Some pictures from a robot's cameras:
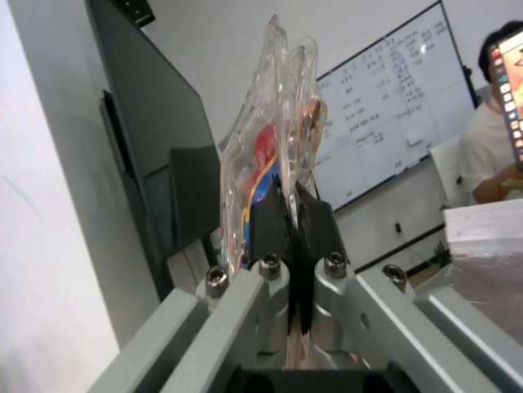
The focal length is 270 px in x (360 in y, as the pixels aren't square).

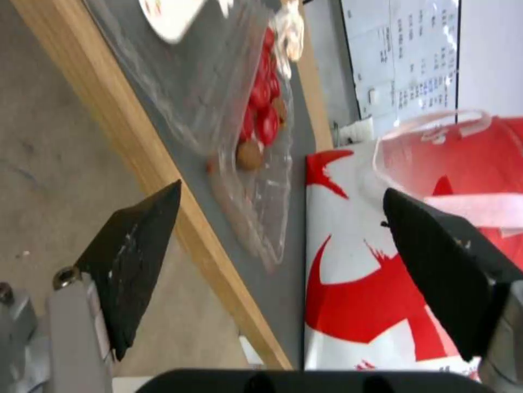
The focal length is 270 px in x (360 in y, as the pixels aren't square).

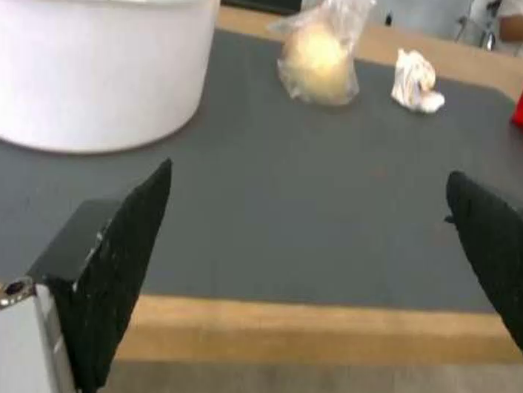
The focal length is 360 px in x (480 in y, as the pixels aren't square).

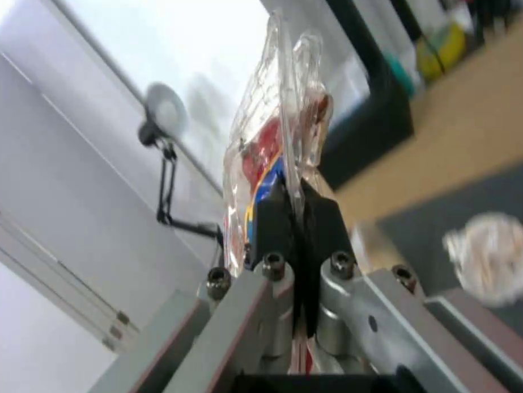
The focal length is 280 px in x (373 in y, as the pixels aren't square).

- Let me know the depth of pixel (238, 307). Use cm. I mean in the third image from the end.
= 23
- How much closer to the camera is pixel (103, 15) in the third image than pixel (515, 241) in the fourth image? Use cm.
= 8
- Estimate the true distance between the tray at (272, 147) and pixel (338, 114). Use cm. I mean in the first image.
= 293
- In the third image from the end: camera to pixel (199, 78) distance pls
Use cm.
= 19
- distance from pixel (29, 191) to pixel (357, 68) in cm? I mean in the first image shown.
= 290
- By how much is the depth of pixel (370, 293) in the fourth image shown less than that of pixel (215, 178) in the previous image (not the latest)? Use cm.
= 19
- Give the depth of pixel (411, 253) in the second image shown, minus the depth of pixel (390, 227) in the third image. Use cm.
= -16
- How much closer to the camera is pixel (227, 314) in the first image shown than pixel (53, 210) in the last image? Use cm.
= 98
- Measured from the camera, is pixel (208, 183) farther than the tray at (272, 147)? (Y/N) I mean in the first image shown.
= Y
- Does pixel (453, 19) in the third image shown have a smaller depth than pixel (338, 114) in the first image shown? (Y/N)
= N
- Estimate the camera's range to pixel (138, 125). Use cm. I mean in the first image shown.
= 77
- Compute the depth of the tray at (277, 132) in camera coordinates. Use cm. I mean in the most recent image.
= 14
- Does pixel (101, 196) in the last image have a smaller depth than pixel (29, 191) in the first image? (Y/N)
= N
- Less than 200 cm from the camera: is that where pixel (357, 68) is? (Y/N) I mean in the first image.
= N
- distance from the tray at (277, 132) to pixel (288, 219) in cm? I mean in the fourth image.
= 4
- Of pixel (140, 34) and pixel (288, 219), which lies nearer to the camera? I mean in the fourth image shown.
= pixel (288, 219)
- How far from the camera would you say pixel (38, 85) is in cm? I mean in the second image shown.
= 78
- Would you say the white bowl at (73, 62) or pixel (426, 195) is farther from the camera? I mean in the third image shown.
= pixel (426, 195)
